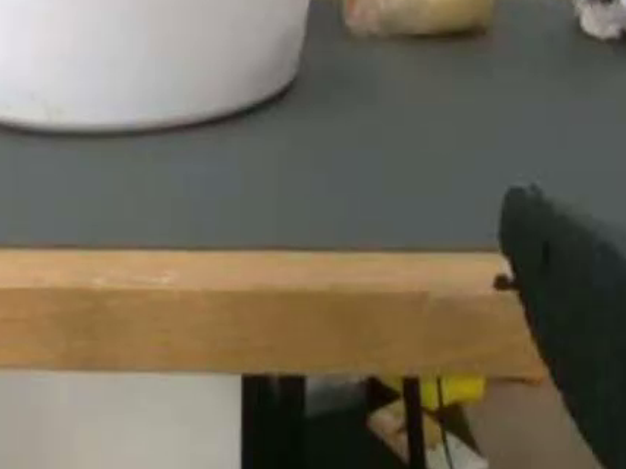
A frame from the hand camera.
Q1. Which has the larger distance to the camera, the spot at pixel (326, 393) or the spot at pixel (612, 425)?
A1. the spot at pixel (326, 393)

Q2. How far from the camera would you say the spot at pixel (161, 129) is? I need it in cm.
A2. about 30.3cm

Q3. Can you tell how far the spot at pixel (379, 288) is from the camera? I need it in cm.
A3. about 21.6cm

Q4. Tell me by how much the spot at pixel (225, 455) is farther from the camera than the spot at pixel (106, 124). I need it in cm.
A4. about 76.4cm

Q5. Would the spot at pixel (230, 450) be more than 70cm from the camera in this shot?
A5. yep

